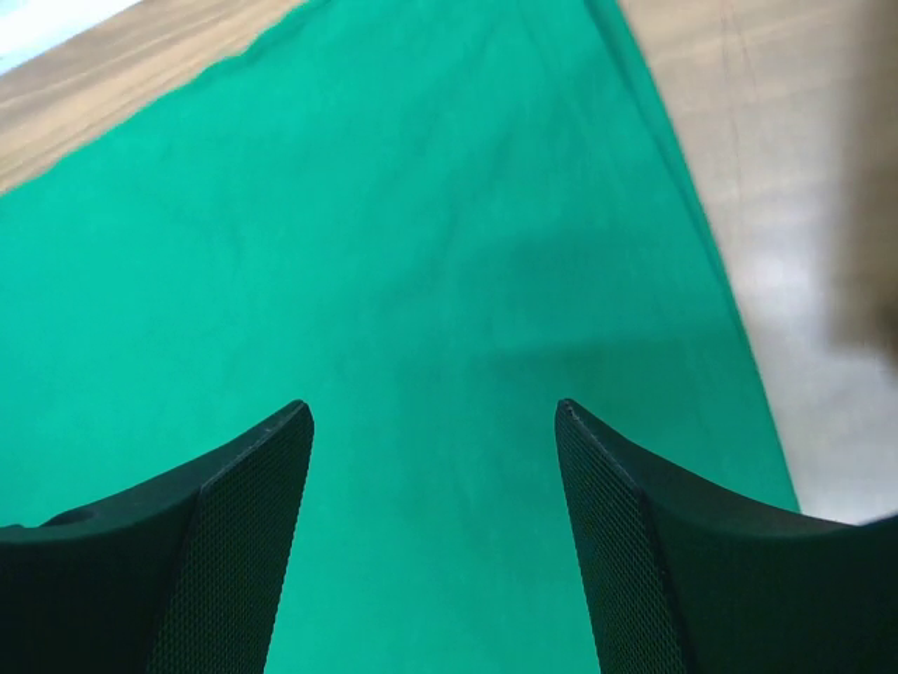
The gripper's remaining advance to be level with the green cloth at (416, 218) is 0.097 metres.
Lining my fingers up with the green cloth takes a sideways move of 0.008 metres left.
